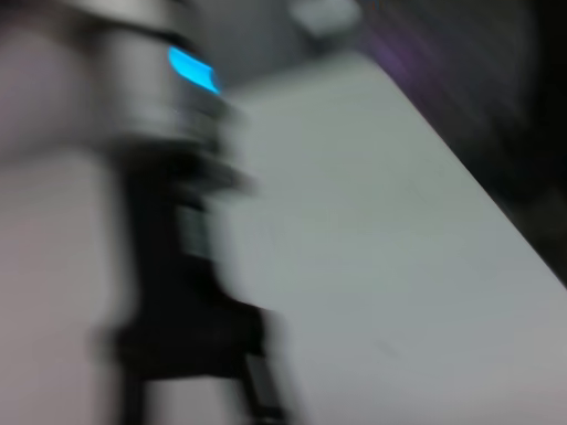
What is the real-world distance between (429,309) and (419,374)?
5.5cm

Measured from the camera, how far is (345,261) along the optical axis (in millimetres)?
531

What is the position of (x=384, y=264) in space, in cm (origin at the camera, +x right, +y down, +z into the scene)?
(7.8, 4.1, 52.3)

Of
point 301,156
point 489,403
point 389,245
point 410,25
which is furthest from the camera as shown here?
point 410,25

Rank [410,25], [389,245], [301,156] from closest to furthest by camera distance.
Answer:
[389,245] < [301,156] < [410,25]

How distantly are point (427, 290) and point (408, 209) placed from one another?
0.089 metres

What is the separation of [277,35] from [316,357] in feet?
1.169

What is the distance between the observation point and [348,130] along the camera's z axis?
0.656m

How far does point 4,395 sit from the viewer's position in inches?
19.26

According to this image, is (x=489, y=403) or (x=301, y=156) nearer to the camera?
(x=489, y=403)

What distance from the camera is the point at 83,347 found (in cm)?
51.0

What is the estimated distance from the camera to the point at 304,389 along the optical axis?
1.488 feet

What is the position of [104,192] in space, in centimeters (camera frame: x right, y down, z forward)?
(-17.0, -1.9, 64.5)

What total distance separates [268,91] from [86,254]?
26.3 centimetres

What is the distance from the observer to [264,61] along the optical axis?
69.5 centimetres

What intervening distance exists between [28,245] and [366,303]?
0.310 meters

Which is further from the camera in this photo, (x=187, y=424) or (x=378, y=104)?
(x=378, y=104)

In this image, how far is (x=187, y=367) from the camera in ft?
1.003

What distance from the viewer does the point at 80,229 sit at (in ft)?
2.009

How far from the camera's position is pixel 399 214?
56.0 centimetres

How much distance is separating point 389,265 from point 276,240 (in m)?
0.098

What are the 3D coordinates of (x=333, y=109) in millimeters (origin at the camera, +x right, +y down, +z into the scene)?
(51, -105, 688)

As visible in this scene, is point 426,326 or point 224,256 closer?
point 426,326
